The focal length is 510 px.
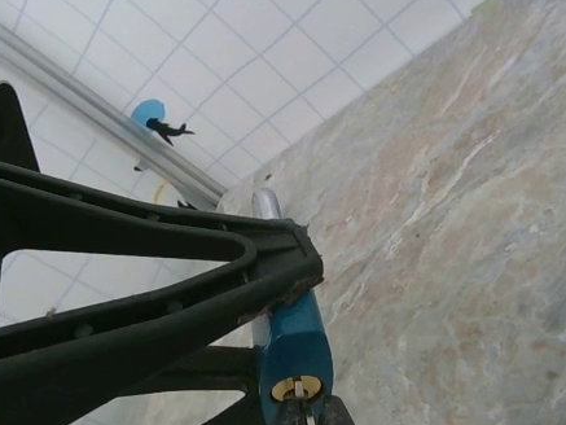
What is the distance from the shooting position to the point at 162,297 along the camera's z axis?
0.277ft

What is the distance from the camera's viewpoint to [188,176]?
0.845m

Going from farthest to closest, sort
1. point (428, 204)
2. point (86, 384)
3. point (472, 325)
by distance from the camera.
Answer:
point (428, 204), point (472, 325), point (86, 384)

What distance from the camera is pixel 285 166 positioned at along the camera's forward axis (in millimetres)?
668

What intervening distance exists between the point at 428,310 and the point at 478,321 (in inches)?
1.59

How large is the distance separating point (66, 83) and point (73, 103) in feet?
0.096

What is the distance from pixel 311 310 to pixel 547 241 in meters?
0.216

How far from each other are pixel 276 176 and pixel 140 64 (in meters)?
0.253

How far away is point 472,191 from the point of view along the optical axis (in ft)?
1.116

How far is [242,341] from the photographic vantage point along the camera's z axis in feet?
1.423

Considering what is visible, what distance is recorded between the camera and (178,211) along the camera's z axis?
0.344 ft

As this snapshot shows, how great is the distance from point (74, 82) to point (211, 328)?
2.546ft

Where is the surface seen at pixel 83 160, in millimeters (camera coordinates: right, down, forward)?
(-296, -77, 769)

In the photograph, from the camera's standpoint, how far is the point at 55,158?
0.743 meters

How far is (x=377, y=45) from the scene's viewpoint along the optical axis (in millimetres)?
600

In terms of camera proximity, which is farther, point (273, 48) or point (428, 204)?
point (273, 48)

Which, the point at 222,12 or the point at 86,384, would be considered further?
the point at 222,12

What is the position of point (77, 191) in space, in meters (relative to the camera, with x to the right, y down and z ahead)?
(-0.041, -0.004, 0.102)

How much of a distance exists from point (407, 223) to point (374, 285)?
0.054 m

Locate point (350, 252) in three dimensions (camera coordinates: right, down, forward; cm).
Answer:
(5.6, 3.3, 41.7)

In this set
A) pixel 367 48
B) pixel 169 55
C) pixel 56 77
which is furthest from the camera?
pixel 56 77

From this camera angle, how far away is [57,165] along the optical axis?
0.740 metres

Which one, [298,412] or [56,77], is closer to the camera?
[298,412]
